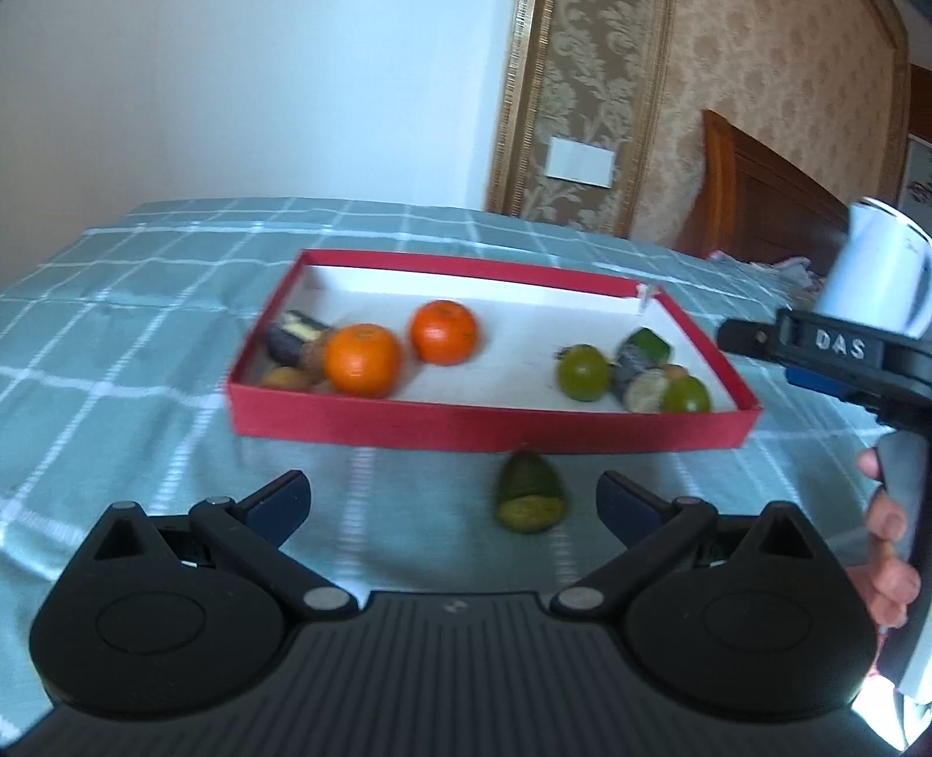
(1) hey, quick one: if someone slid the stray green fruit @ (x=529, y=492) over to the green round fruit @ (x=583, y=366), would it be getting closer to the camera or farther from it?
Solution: farther
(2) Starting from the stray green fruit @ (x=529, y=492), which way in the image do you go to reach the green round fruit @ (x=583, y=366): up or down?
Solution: up
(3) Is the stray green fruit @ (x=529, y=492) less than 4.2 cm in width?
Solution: yes
